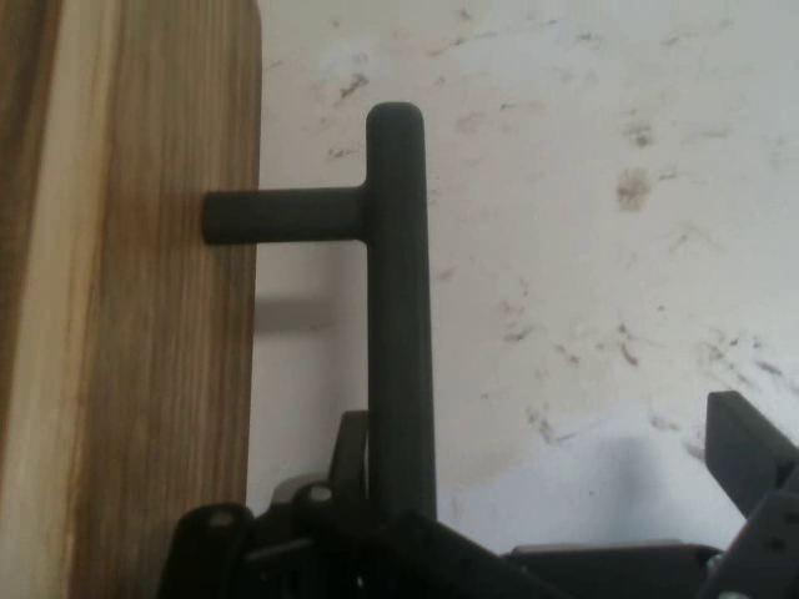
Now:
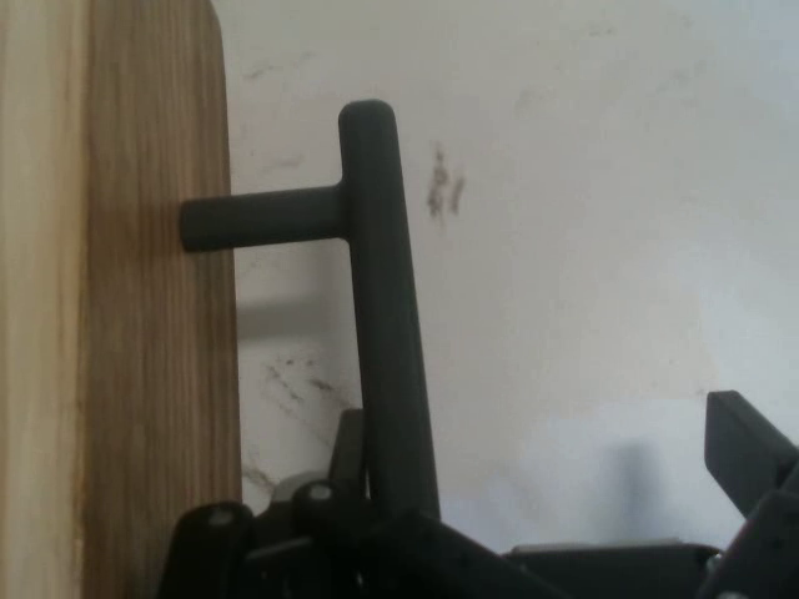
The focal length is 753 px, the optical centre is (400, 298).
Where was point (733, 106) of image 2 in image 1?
out of view
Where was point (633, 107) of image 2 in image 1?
out of view
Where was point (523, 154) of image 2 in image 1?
out of view
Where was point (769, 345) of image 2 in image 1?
out of view
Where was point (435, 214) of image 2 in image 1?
out of view
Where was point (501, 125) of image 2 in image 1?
out of view
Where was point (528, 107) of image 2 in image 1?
out of view
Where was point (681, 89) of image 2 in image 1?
out of view
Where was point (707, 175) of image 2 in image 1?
out of view
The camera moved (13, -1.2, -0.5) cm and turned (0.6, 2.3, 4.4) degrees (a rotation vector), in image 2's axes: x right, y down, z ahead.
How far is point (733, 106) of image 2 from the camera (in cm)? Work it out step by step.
In image 1: out of view, so can't triangulate
Estimated depth ≈ 26.2 cm
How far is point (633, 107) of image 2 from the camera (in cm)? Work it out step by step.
In image 1: out of view, so can't triangulate
Estimated depth ≈ 26.5 cm
